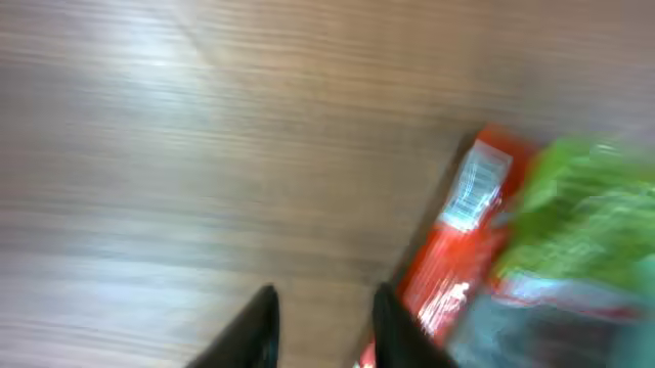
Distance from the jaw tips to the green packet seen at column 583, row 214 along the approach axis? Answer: About 3.4 centimetres
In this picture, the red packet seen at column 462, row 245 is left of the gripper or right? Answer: Right
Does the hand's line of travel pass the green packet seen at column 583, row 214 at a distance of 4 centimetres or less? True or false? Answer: False
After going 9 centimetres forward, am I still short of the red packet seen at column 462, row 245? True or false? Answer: False
